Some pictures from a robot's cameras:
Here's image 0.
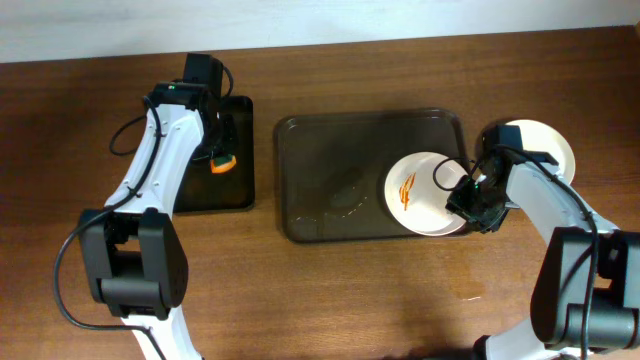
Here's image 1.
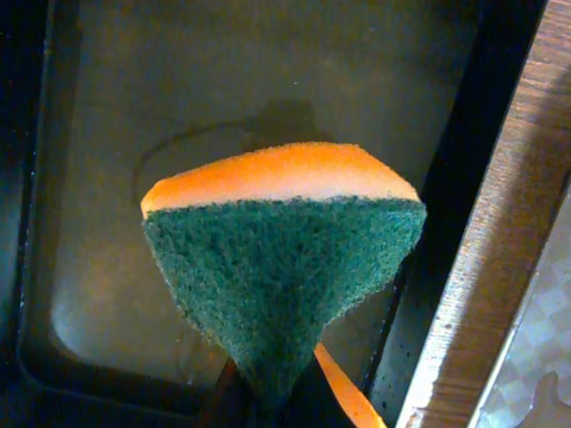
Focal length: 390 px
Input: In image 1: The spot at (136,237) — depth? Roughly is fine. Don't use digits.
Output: Eighteen centimetres.
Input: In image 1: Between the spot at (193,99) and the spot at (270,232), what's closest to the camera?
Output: The spot at (270,232).
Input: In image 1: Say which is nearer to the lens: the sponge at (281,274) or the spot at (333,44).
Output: The sponge at (281,274).
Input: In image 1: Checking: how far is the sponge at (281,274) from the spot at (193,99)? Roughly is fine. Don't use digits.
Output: Thirteen centimetres.
